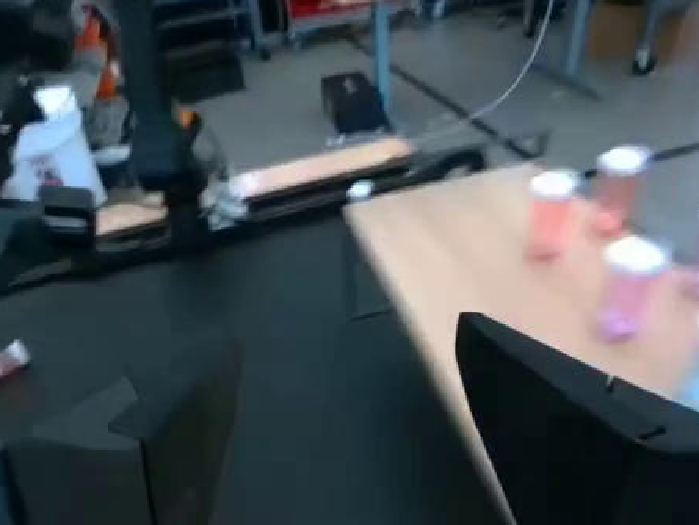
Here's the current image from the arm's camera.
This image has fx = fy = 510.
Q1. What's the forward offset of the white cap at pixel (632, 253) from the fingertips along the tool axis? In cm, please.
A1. 17.0 centimetres.

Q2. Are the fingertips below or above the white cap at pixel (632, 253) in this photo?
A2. Below.

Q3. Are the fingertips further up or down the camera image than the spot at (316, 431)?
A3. Up.

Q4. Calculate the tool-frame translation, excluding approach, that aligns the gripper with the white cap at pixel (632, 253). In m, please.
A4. Right 0.178 metres, down 0.048 metres.

